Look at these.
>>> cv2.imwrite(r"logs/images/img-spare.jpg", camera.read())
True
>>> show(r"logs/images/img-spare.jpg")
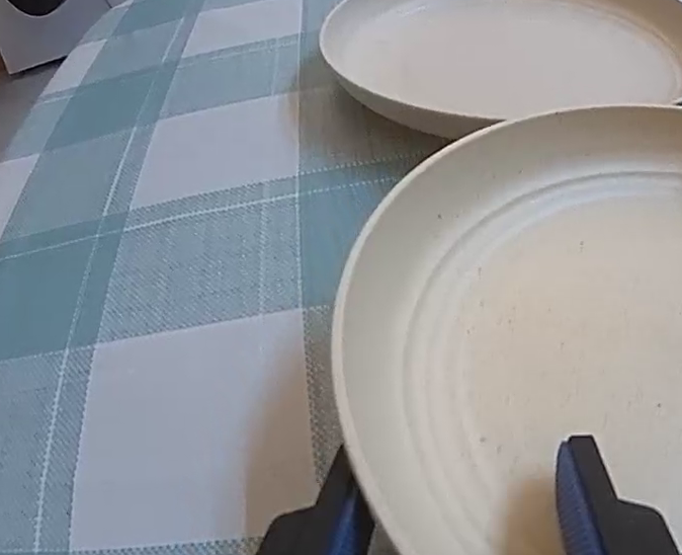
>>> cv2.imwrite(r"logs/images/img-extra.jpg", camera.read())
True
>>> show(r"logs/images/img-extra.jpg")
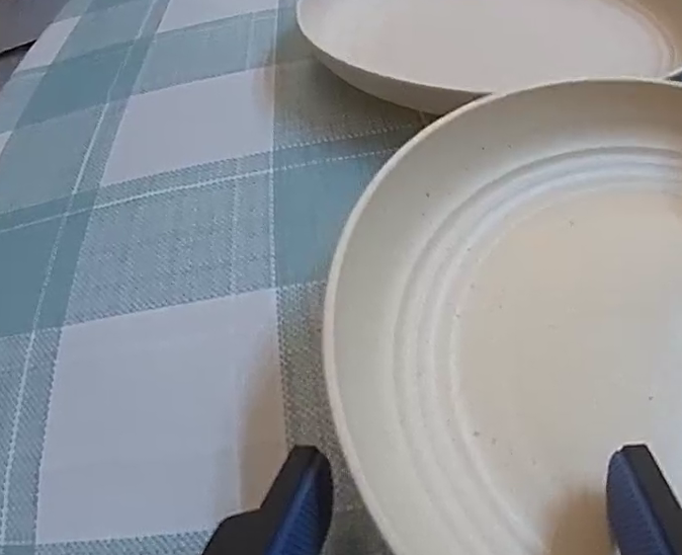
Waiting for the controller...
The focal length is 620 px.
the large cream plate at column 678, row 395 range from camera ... 0.14 metres
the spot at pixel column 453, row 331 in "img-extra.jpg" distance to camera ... 0.15 metres
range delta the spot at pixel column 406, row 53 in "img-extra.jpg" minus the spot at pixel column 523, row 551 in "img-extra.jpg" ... 0.17 metres
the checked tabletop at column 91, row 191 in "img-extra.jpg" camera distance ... 0.25 metres
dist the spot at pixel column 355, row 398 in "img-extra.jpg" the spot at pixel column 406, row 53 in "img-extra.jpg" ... 0.21 metres
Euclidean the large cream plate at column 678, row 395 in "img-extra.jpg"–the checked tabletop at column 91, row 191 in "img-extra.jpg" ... 0.23 metres
